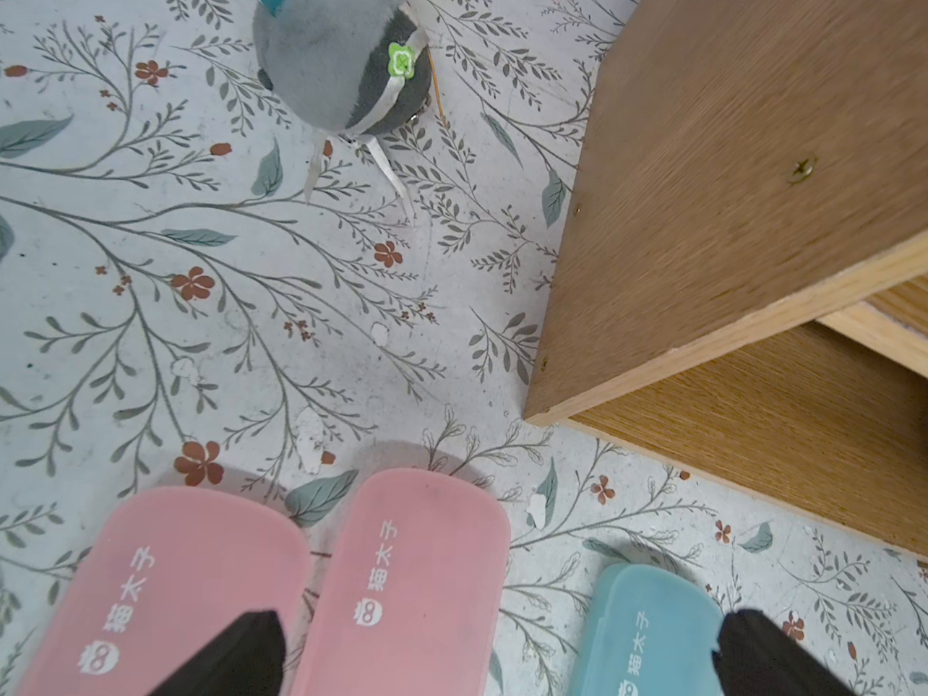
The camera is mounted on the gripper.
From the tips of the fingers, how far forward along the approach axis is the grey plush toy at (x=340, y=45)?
Around 178 mm
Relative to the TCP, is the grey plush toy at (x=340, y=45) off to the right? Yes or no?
No
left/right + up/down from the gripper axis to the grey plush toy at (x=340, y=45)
Left 73 mm, up 107 mm
